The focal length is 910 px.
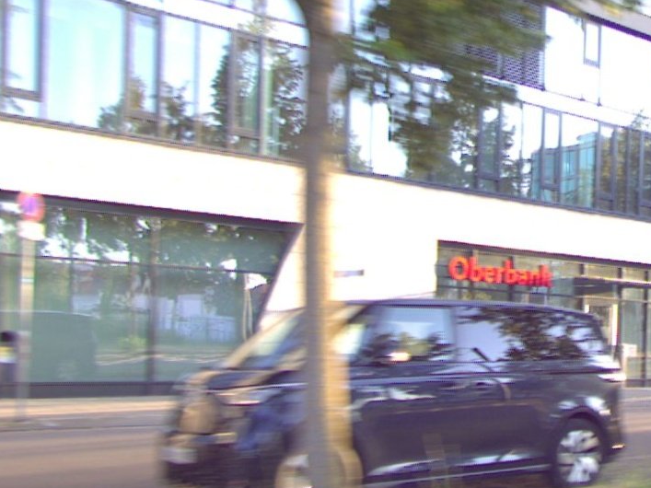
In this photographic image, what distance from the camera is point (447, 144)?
7.71 m

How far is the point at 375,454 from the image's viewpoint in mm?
7776

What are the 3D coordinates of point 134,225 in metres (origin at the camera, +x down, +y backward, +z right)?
(-0.29, -19.19, -3.57)

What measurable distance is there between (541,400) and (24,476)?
530 cm

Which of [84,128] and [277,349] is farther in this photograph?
[84,128]

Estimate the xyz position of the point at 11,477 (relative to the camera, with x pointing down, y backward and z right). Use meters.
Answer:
(2.25, -9.79, -3.04)

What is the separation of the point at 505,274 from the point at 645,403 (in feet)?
16.5

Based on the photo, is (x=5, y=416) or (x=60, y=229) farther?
(x=60, y=229)

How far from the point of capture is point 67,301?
18472mm

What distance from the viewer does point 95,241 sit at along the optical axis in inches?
741

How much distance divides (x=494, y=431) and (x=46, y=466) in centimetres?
502

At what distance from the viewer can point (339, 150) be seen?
5.77 metres

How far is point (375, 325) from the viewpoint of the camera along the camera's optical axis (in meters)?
9.67

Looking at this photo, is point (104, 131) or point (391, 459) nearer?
point (391, 459)

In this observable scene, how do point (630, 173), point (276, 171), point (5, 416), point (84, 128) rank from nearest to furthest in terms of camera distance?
point (5, 416) < point (84, 128) < point (276, 171) < point (630, 173)

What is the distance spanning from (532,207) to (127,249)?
32.2 ft

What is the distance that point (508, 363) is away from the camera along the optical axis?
8.51 metres

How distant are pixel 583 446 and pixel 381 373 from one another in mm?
2590

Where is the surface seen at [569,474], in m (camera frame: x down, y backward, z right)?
(2.21, -8.74, 2.41)

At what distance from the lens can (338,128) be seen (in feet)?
19.1

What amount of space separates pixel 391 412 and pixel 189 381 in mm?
1774

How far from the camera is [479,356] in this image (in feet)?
27.6

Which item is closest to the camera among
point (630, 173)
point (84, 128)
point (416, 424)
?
point (416, 424)
